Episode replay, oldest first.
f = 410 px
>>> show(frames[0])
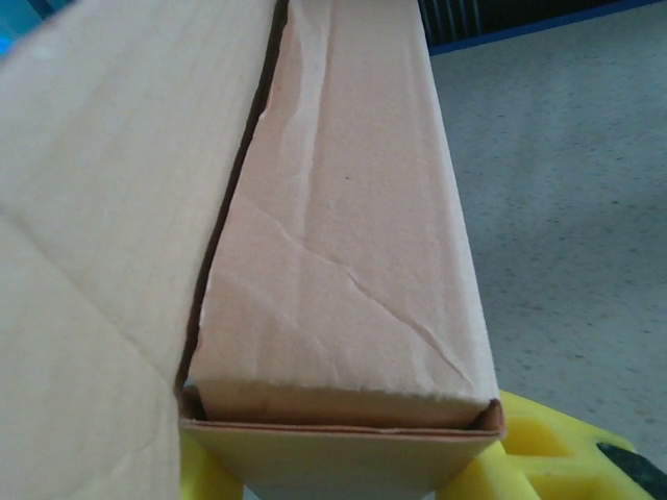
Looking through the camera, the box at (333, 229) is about 6.6 cm away.
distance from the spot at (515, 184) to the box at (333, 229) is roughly 31.1 cm
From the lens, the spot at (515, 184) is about 33.4 cm away.
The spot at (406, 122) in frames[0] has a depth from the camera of 8.4 cm.
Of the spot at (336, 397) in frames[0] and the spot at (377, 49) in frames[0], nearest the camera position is the spot at (336, 397) in frames[0].
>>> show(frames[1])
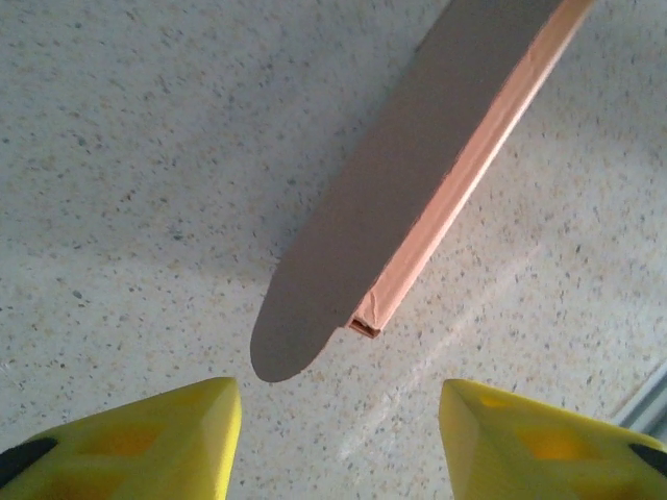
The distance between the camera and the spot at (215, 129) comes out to 23.1 cm.
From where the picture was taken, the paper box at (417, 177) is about 11.7 cm away.
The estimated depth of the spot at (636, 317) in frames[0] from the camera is 22.1 cm.
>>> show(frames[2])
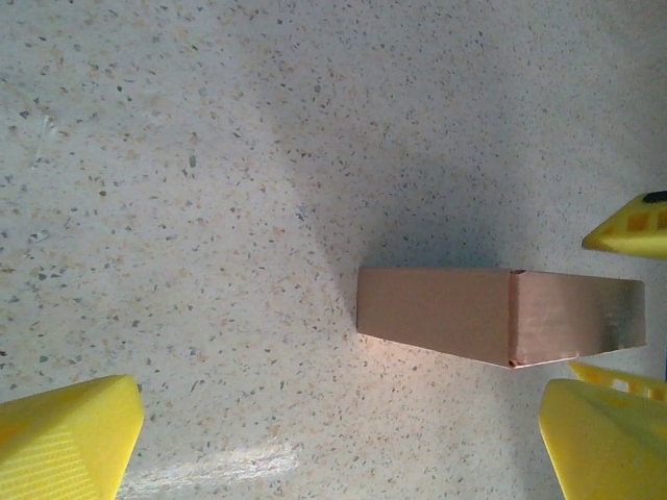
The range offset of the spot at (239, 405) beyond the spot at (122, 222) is 3.3 cm.
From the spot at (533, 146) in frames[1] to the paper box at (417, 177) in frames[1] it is 17.3 cm.
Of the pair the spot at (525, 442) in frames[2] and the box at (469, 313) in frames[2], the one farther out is the spot at (525, 442) in frames[2].
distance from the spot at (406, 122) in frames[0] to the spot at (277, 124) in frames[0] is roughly 2.6 cm
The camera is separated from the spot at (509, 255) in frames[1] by 25.2 cm.
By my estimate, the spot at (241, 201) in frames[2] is 20.5 cm from the camera.
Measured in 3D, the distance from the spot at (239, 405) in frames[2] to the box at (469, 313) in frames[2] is 12.3 cm.
